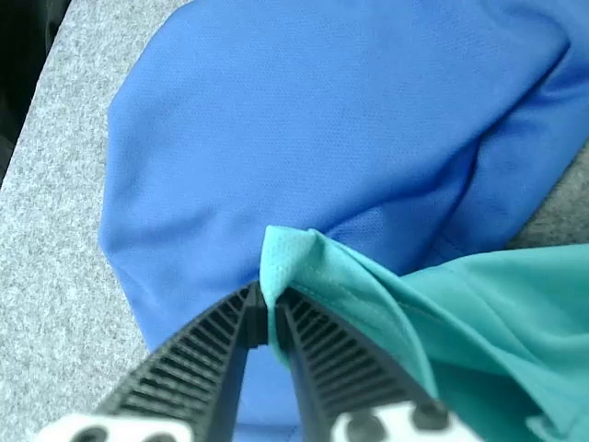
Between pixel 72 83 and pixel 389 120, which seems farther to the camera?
pixel 72 83

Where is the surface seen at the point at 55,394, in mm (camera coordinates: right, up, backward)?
(-155, -112, -271)

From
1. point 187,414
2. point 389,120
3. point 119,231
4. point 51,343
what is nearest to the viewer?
point 187,414

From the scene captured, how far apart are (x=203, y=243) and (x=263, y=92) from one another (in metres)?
0.074

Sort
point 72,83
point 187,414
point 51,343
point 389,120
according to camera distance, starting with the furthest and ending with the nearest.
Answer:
point 72,83
point 51,343
point 389,120
point 187,414

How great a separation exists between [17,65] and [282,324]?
1.176 feet

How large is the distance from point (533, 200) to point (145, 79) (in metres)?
0.174

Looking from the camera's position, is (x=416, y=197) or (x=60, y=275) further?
(x=60, y=275)

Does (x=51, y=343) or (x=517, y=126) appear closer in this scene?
(x=517, y=126)

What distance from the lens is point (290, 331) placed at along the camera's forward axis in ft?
0.360

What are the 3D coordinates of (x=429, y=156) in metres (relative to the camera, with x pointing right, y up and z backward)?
(0.052, 0.025, -0.160)

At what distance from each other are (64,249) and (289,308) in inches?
9.09

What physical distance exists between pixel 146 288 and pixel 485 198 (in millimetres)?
166

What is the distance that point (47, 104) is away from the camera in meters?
0.322

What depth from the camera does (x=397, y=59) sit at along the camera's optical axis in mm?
164

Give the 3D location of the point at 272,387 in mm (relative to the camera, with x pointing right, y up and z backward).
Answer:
(-9, -76, -192)

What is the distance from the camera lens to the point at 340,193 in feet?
0.555

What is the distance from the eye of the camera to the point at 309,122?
0.171 meters

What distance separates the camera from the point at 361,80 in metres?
0.166

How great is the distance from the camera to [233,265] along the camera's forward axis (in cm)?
19.2

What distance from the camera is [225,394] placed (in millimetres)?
92

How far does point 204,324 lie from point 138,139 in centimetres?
11.5

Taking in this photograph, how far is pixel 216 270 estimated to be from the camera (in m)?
0.196
